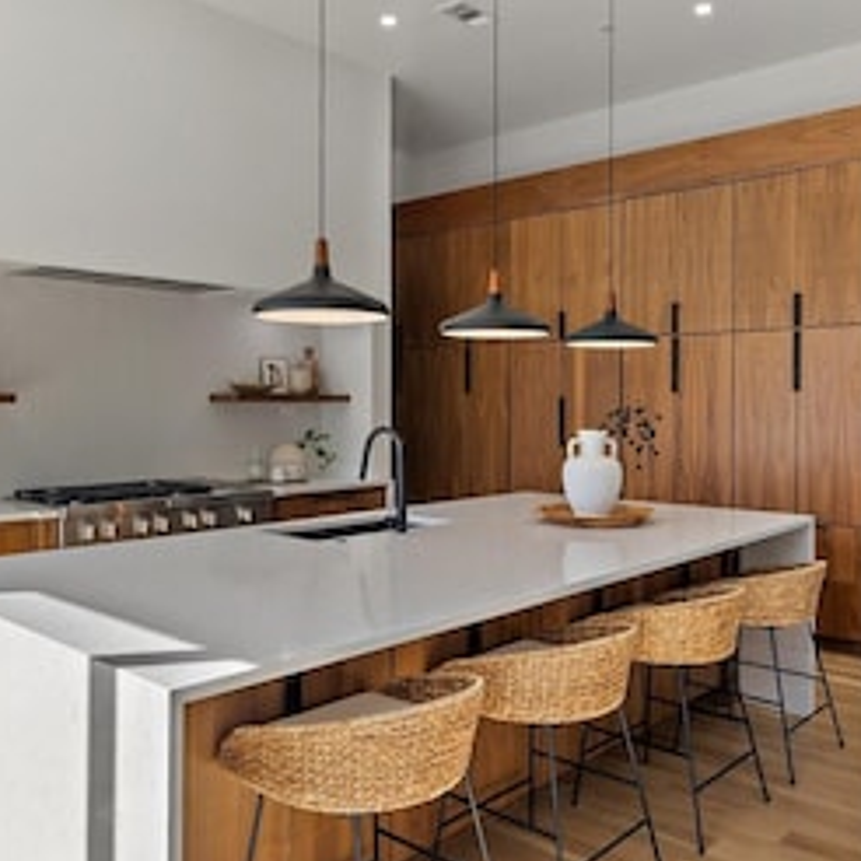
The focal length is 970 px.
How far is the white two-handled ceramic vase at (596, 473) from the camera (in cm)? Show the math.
Endpoints: (592, 428), (592, 519)
Actual span ≈ 34.1 cm
Span in the image = 519 - 428 = 91 px
Depth = focal length * actual span / span in the image = 970 * 34.1 / 91 = 363.5 cm
